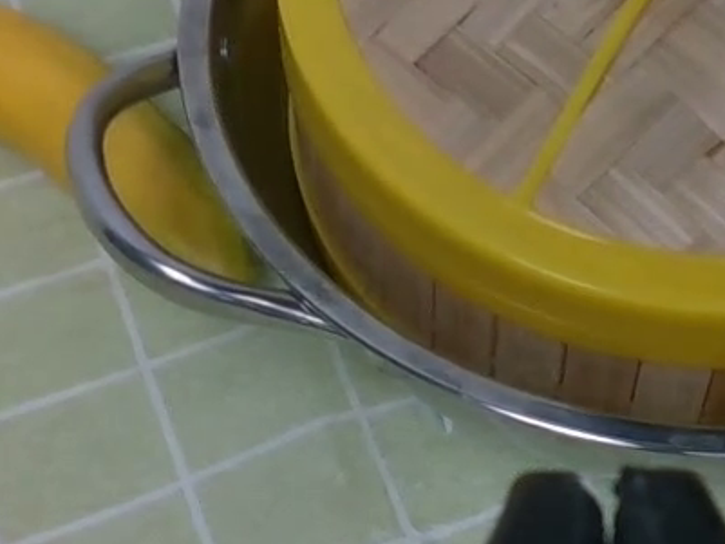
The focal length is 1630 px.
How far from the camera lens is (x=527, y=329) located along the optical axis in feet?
1.202

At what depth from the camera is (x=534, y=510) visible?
10.7cm

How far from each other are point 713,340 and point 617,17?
3.18 inches

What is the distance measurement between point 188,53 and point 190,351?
3.22 inches

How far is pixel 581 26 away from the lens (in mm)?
374

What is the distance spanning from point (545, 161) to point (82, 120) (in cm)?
10.9

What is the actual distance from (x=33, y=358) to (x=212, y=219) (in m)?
0.059

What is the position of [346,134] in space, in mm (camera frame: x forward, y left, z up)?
(373, 4, 31)

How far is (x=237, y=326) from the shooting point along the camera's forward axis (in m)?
0.446

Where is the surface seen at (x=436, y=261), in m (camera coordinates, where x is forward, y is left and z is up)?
(0.369, -0.017, 0.002)

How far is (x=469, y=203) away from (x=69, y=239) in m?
0.150

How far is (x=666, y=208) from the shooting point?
0.355 m

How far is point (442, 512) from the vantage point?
41.0 centimetres

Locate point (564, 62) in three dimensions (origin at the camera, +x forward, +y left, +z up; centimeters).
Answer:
(37.0, -4.6, 4.8)

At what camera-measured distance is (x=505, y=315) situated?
36.7 cm

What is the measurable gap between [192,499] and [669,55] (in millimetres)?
161

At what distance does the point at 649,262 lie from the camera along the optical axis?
0.349 m

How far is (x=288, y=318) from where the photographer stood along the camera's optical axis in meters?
0.371
